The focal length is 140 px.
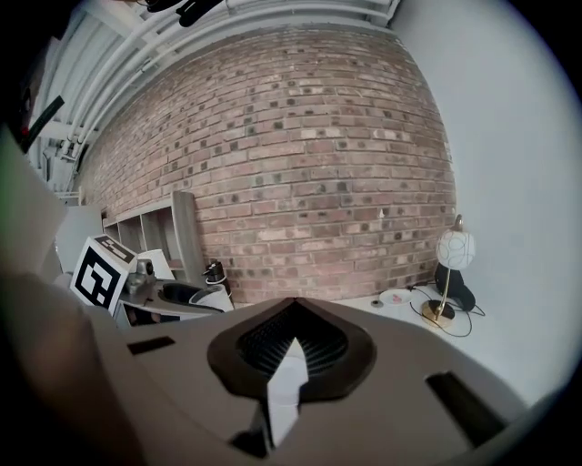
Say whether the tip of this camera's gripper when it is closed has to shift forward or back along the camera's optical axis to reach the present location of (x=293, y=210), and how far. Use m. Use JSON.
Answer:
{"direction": "forward", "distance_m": 0.446}

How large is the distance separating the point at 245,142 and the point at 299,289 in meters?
0.700

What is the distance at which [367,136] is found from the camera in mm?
479

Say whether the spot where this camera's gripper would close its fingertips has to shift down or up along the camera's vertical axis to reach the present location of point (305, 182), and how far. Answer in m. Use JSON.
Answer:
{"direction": "up", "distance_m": 0.251}

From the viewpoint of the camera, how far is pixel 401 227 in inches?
21.06

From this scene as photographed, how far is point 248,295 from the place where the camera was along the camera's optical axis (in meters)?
0.633

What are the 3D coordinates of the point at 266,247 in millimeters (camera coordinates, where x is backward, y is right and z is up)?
(-585, -118, -65)

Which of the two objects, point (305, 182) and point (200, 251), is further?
point (200, 251)

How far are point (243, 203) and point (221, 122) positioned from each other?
416 mm

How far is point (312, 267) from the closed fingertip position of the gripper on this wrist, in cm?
49.9

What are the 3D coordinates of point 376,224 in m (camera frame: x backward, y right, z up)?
(-0.541, 0.349, 0.033)

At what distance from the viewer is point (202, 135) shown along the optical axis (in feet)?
1.694

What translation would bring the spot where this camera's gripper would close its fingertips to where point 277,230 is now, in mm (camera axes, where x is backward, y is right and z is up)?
(-463, -62, 59)

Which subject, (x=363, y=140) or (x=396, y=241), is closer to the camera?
(x=363, y=140)

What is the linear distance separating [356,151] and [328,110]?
0.717ft

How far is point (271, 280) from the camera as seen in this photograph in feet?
2.003

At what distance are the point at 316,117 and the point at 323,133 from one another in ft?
0.265

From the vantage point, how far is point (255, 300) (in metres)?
0.636

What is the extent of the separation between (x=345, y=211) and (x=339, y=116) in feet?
1.373

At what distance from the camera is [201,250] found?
60.3 centimetres

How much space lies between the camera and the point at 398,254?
1.824ft

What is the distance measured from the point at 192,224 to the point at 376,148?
88.4 cm

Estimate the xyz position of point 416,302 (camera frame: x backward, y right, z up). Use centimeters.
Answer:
(-45.9, 54.5, -31.7)

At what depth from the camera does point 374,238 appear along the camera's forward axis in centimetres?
55.1
